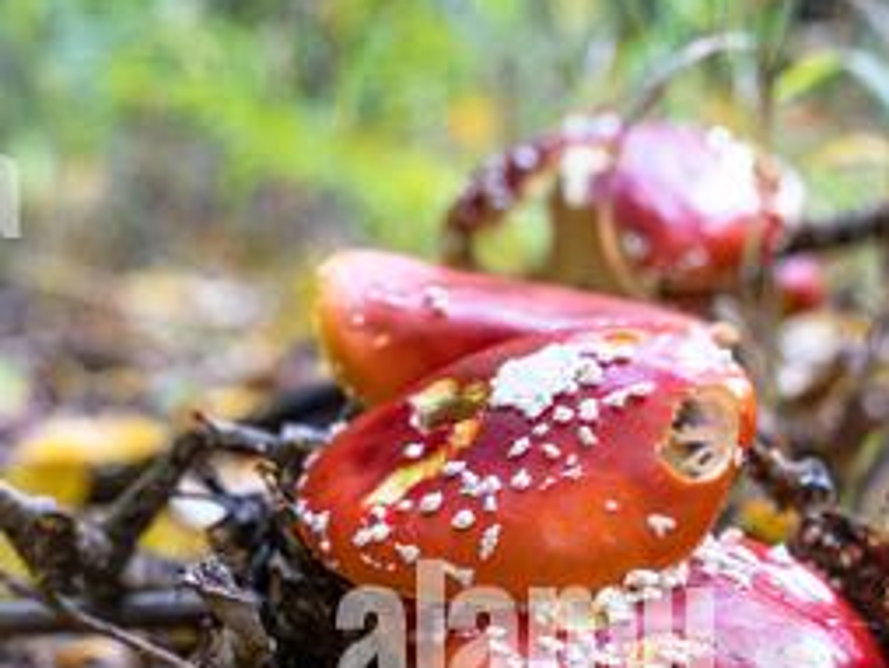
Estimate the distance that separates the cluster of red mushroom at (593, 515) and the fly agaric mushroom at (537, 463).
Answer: 1.6 cm
